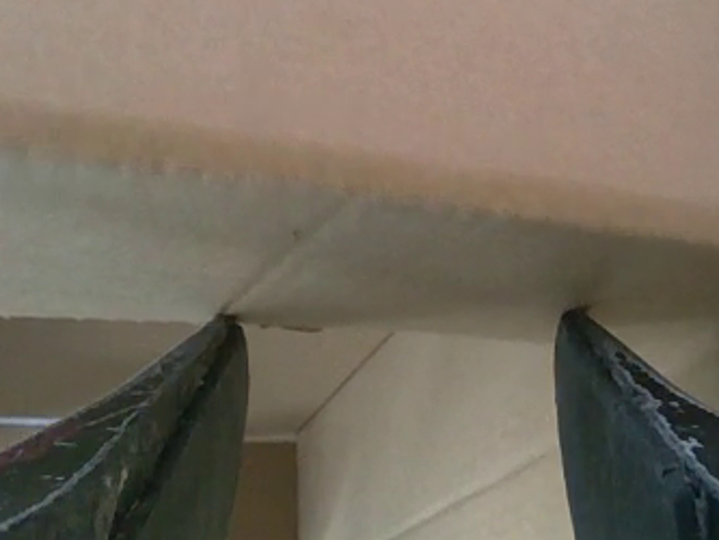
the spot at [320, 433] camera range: 34 centimetres
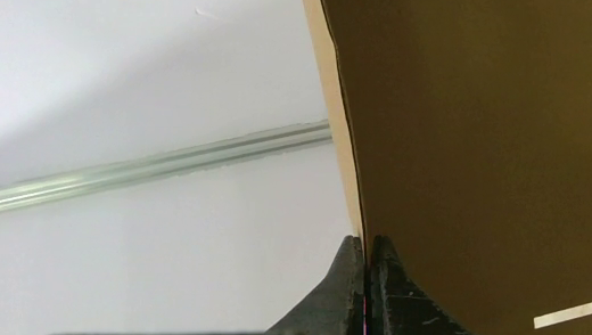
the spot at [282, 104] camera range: 82 centimetres
